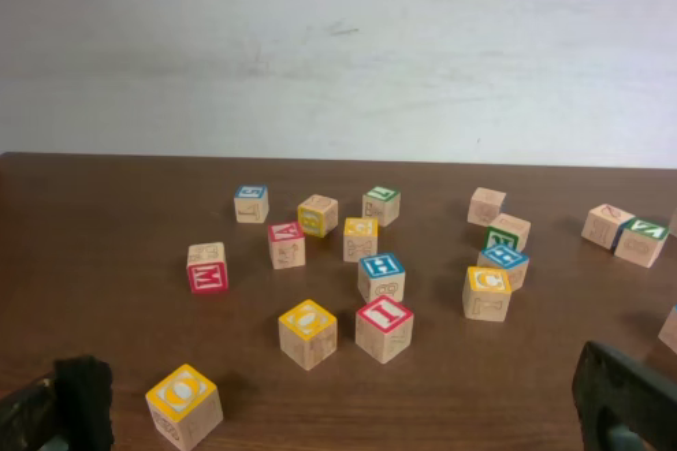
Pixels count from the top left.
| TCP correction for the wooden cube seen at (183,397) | left: 0.083 meters / down: 0.132 meters |
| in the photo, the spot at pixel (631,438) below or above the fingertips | below |
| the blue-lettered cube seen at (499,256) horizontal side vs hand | right |
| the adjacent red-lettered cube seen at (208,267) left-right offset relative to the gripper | left: 0.101 meters |
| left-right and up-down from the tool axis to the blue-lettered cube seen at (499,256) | right: 0.145 meters / down: 0.120 meters |
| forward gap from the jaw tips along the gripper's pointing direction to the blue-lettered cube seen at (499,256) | 0.253 meters |
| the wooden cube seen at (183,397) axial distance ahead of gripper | 0.114 meters |
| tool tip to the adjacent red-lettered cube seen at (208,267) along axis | 0.249 meters |
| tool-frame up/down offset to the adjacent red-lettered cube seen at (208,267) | down: 0.128 meters |
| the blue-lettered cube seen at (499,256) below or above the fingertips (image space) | above |
